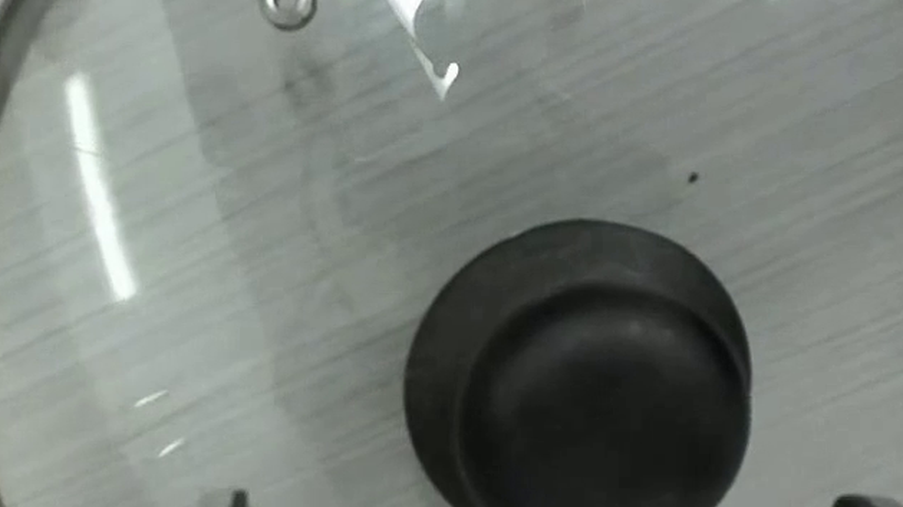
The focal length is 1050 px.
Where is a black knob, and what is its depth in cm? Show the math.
Position in the image: (577, 384)
Edges: (405, 390), (748, 390)
Apparent size = 748 - 405 = 343 px
Real size ≈ 5.4 cm
Distance = focal length · real size / apparent size = 1050 · 5.4 / 343 = 16.5 cm
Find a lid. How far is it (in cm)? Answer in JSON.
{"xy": [570, 115], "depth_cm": 20.7}
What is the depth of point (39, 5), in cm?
20.5
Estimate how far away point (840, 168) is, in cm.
20.8
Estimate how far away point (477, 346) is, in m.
0.162
